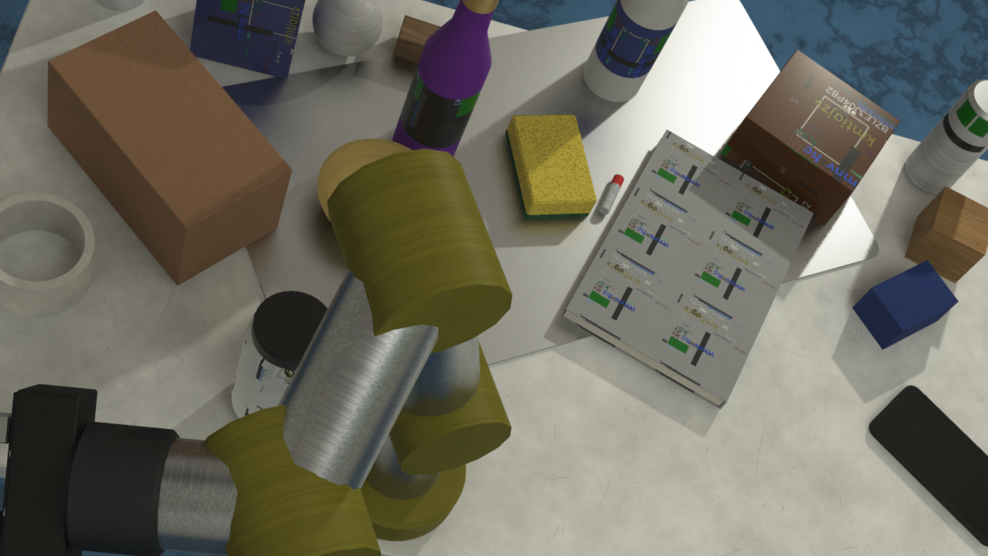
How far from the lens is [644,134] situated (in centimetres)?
149.5

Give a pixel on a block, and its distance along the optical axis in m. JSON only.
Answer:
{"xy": [905, 304], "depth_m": 1.425}

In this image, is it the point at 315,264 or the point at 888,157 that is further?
the point at 888,157

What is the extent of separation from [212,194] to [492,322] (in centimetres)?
40.4

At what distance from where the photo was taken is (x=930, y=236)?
146.9 cm

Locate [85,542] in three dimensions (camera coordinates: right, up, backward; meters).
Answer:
(-0.233, -0.151, -0.864)

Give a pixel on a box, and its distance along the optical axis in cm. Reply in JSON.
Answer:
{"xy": [811, 137], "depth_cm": 146.1}

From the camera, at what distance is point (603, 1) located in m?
2.493

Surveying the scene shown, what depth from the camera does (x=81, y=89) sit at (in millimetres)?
1242

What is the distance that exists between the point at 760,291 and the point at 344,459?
65.2cm

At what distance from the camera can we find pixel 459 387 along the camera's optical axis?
1.026 meters

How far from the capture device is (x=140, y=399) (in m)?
1.229

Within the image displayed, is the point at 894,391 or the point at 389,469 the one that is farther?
the point at 894,391

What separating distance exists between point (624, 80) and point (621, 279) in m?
0.214

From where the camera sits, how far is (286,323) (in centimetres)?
114.0

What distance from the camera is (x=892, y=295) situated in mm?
1426

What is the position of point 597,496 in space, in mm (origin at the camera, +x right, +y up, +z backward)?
(88, -186, -1291)

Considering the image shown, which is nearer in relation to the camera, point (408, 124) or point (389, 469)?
point (389, 469)

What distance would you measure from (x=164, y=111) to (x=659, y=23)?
46.1 cm
